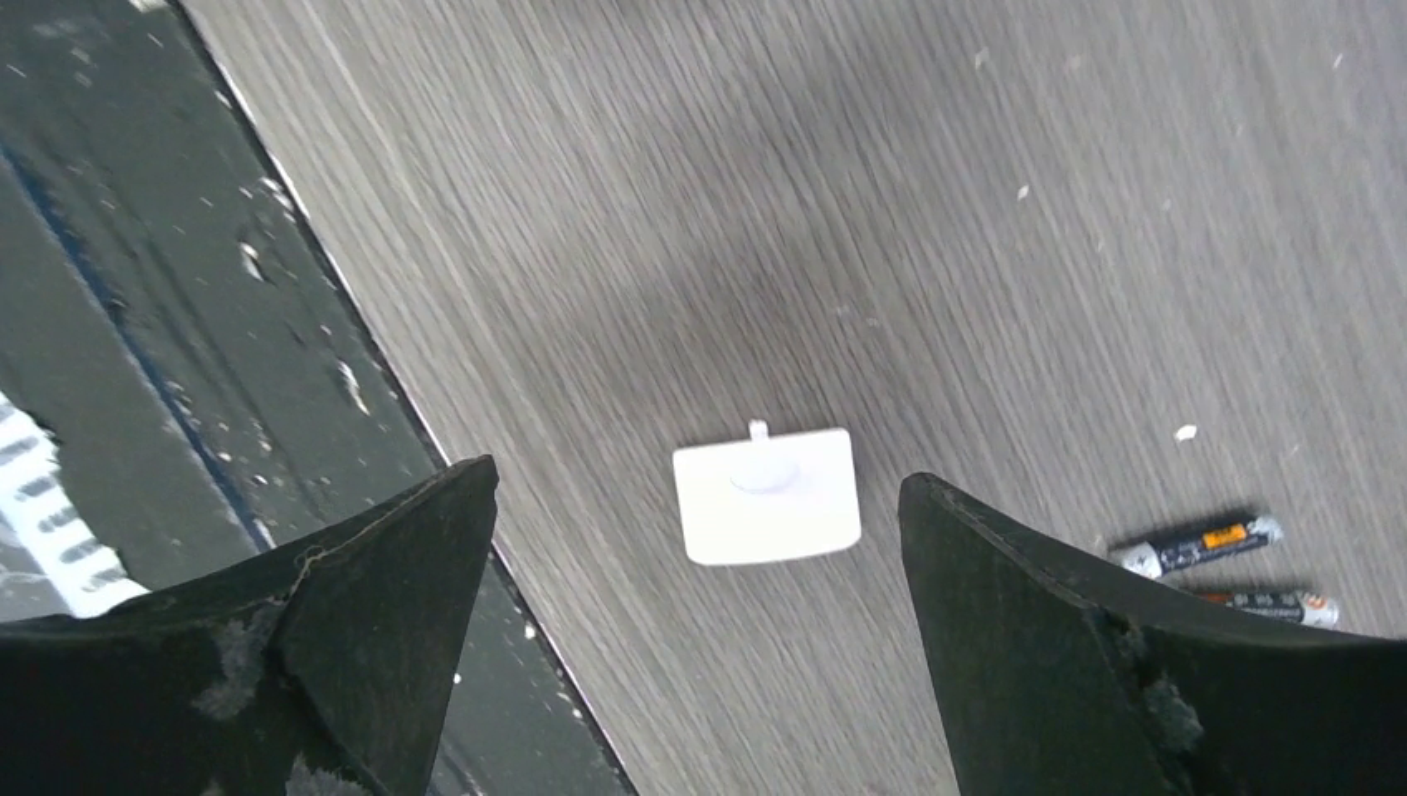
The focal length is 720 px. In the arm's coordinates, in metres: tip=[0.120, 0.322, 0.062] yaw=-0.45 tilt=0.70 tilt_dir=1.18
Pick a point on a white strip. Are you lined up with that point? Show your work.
White strip: pixel (45, 523)
Spot straight below the gripper: (705, 428)
Gap right in the picture ≈ -0.195 m
Gap up in the picture ≈ -0.031 m
Picture right, in the arm's axes = (cos(yaw), sin(yaw)) = (cos(-0.45), sin(-0.45)) = (0.900, -0.435)
Picture up, in the arm's axes = (-sin(yaw), cos(yaw)) = (0.435, 0.900)
Move = gap right × picture right + gap up × picture up = -0.195 × (0.900, -0.435) + (-0.031) × (0.435, 0.900) = (-0.189, 0.057) m
Target = tip + move = (0.120, 0.322) + (-0.189, 0.057) = (-0.069, 0.379) m
Distance to move = √((-0.189)² + 0.057²) = 0.197 m
Lined up (within 0.02 m)? 0.197 ≥ 0.02, so no
